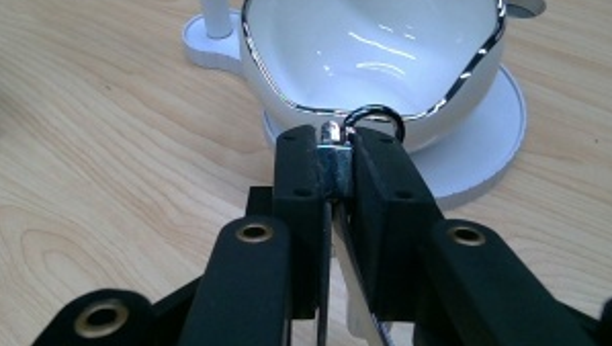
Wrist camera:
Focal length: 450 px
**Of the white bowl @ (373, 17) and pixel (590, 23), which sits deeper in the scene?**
pixel (590, 23)

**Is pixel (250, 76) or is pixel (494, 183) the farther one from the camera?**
pixel (494, 183)

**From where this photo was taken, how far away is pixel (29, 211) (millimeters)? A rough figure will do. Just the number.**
261

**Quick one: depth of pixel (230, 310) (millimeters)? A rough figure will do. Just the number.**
58

